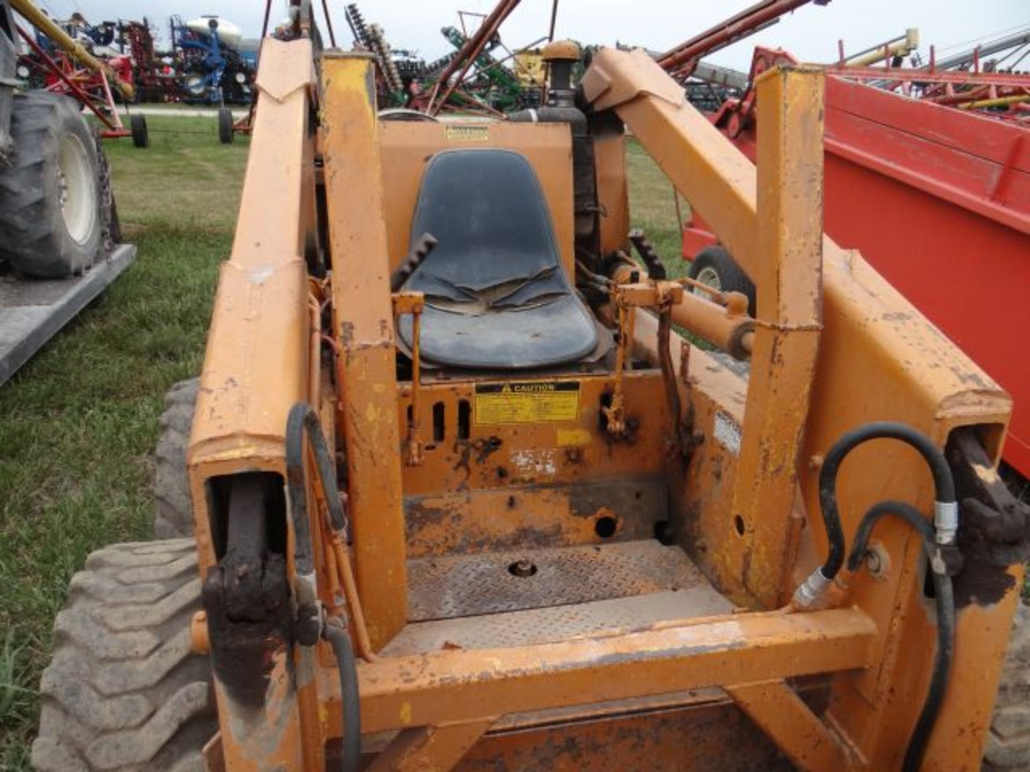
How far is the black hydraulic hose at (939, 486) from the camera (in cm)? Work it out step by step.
Opposite edges: (835, 442), (835, 577)
Physical size ≈ 25.6 cm
Size in pixels = 577 − 442 = 135 px
Focal length ≈ 910 px
Depth = focal length × physical size ÷ size in pixels = 910 × 25.6 ÷ 135 = 172.6 cm
